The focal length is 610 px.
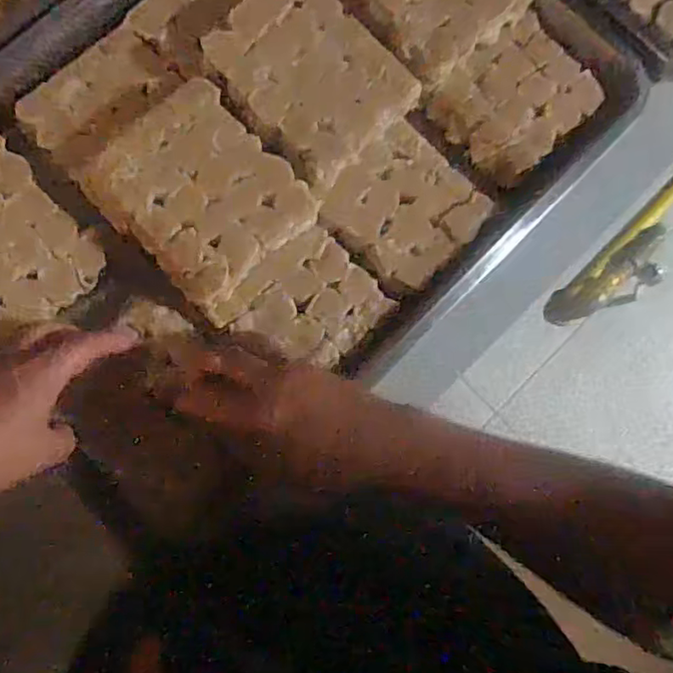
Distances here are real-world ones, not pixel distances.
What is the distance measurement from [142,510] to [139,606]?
2.57 inches

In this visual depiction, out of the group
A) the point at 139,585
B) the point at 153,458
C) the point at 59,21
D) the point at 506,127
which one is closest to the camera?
the point at 139,585

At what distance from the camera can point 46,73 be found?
0.47m

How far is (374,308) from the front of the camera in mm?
498

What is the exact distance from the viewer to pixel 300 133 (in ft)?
1.59

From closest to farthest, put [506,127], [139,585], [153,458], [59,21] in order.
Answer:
[139,585]
[153,458]
[59,21]
[506,127]

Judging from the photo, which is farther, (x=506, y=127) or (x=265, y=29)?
(x=506, y=127)

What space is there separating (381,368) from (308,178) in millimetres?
162

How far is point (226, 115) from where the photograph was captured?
469 mm

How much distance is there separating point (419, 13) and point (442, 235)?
178 millimetres

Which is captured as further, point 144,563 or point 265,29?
point 265,29

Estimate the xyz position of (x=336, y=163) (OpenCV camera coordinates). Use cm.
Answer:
(-0.5, -13.6, 49.4)

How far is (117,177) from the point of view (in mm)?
442

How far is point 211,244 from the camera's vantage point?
45.2 centimetres

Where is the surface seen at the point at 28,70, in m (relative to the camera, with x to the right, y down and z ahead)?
(-0.248, -0.211, 0.467)

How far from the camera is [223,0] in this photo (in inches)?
20.47

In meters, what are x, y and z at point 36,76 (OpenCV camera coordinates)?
(-0.242, -0.207, 0.470)

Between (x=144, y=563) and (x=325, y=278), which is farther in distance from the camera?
(x=325, y=278)

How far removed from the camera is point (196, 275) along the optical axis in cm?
44.6

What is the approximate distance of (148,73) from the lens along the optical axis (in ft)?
1.62

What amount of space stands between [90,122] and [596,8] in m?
0.45

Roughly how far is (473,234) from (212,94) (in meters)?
0.23

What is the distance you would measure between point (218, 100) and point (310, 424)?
10.27 inches
